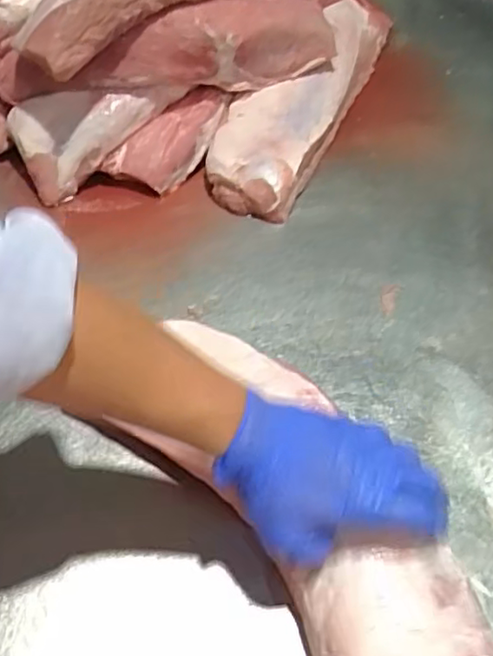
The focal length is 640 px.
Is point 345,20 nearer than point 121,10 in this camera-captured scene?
No

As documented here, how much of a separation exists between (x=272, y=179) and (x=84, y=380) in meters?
0.451

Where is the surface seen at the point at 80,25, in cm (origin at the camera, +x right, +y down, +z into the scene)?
(-18.2, -33.1, 66.5)

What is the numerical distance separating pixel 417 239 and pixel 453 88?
35.9 centimetres

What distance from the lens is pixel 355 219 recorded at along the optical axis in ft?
2.481

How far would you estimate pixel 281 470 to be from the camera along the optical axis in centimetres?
41.8

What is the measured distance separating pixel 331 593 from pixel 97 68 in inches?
23.82

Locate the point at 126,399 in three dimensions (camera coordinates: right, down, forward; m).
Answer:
(-0.072, 0.042, 0.382)

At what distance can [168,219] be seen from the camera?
94.6 centimetres

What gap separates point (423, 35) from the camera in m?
1.046

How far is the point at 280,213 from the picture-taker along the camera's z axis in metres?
0.744

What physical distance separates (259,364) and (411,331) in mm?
182

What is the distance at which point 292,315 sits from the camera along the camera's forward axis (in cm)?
67.2

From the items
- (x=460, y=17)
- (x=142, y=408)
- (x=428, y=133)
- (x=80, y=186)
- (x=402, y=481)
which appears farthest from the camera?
(x=460, y=17)

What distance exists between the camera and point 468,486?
0.566m

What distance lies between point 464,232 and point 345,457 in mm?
409

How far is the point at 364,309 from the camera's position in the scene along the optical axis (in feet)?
2.218

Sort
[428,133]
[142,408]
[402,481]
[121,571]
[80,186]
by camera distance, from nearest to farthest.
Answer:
1. [142,408]
2. [402,481]
3. [121,571]
4. [80,186]
5. [428,133]

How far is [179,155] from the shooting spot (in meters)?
0.787

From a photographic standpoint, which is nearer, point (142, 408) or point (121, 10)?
point (142, 408)

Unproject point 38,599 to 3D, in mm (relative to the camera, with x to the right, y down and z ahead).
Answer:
(-162, 209, 505)

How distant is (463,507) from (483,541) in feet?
0.097

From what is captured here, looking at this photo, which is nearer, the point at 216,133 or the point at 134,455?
the point at 134,455
